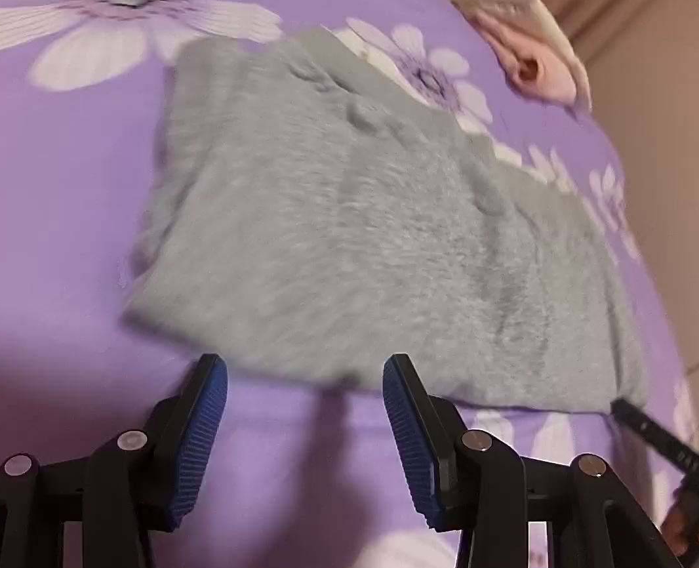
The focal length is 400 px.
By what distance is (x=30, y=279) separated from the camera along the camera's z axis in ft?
0.33

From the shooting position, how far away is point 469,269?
218 mm

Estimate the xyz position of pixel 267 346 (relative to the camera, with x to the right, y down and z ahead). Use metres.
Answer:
(-0.027, 0.021, 0.134)

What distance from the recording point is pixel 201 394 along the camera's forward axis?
0.10 meters

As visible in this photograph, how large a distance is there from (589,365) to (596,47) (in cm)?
164.0

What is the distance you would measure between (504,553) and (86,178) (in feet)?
0.56

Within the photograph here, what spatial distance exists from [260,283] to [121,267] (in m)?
0.05

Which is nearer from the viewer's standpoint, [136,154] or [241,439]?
[241,439]

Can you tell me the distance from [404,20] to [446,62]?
85mm

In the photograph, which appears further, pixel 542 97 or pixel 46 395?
pixel 542 97

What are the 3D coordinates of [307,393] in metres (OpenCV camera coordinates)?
(-0.014, 0.039, 0.139)

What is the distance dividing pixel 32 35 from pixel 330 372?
0.776 feet

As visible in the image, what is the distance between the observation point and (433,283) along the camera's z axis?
0.20 m

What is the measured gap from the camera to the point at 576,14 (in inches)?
45.03

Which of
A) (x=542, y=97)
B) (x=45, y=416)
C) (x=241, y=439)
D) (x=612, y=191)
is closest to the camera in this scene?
(x=45, y=416)

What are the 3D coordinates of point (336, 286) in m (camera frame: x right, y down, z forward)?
(-0.005, 0.001, 0.168)

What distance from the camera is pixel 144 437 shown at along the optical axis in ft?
0.24

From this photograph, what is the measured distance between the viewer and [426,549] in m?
0.14

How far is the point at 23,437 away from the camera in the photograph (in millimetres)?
80

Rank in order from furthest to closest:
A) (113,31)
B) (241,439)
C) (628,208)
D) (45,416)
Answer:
(628,208) > (113,31) > (241,439) > (45,416)

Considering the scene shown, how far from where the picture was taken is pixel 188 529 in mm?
95
